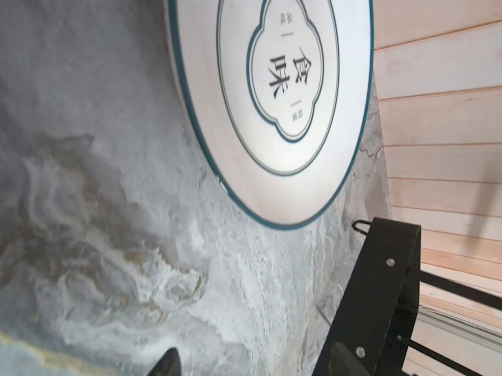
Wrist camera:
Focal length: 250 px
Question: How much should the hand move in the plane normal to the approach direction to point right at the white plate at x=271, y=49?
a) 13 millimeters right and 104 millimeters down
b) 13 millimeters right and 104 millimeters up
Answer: b

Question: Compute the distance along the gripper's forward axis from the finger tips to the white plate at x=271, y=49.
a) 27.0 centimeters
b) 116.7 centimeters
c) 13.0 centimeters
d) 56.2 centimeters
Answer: c

